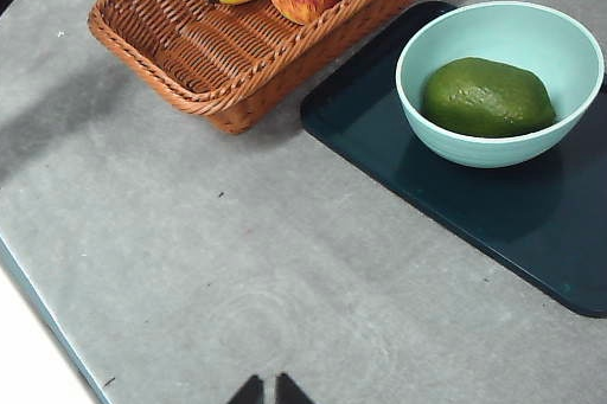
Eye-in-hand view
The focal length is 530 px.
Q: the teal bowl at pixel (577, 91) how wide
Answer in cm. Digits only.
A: 11.9
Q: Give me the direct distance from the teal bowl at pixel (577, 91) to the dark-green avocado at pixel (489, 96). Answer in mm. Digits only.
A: 54
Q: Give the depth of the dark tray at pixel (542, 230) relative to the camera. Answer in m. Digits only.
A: 0.334
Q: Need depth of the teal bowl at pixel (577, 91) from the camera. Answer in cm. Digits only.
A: 33.0
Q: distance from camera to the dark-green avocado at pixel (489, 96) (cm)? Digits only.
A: 33.1
